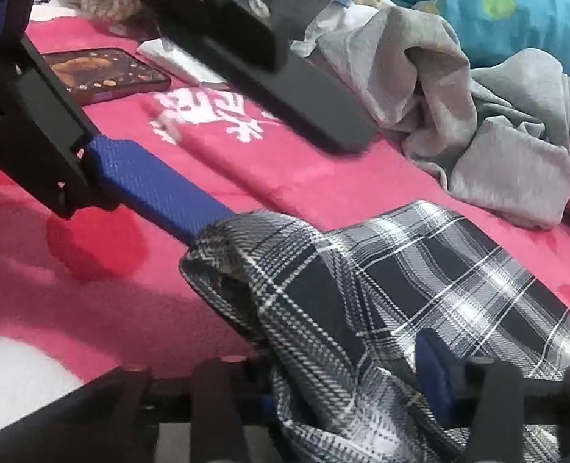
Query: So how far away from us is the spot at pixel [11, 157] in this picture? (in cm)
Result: About 13.6 cm.
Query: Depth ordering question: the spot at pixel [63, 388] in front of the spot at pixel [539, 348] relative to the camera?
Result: Yes.
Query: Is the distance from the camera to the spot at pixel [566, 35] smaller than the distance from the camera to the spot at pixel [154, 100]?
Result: No.
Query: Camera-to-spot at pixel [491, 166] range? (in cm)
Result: About 41.5 cm.
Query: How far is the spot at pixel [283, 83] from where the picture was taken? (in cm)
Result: About 9.6 cm.
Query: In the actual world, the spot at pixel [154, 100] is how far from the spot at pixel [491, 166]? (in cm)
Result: About 31.8 cm.
